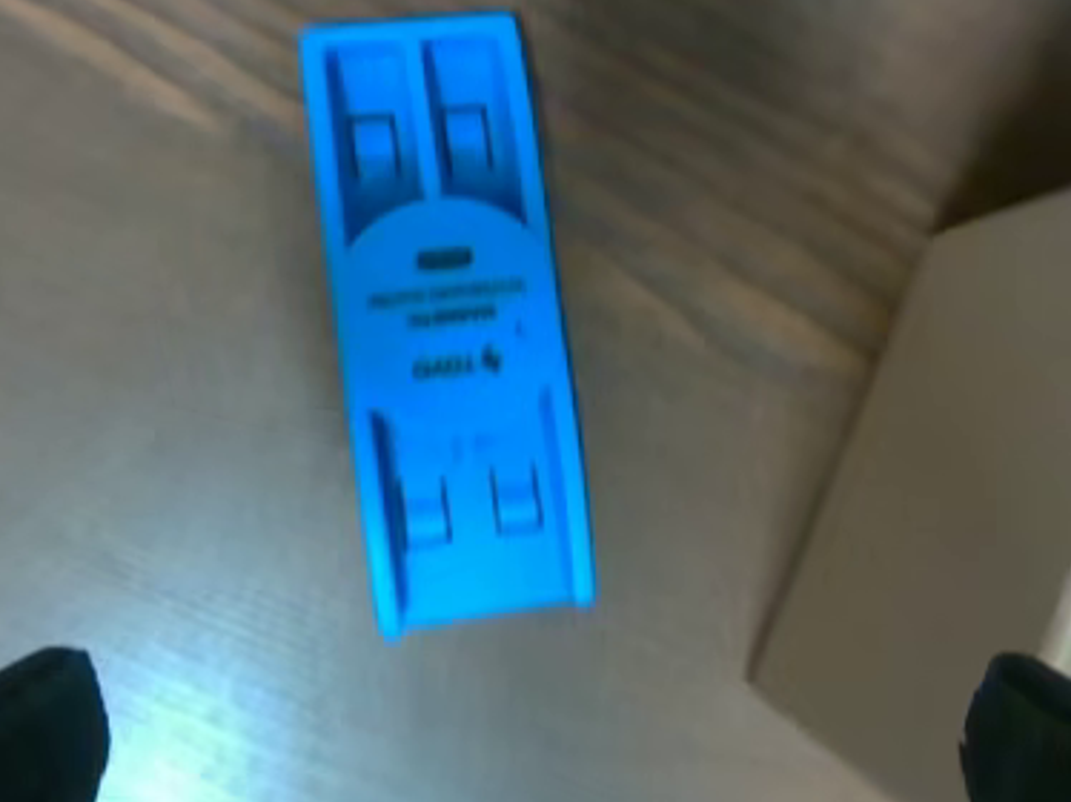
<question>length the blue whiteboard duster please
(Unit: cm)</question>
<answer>14.3 centimeters</answer>
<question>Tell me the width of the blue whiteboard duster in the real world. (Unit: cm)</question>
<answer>5.0 centimeters</answer>
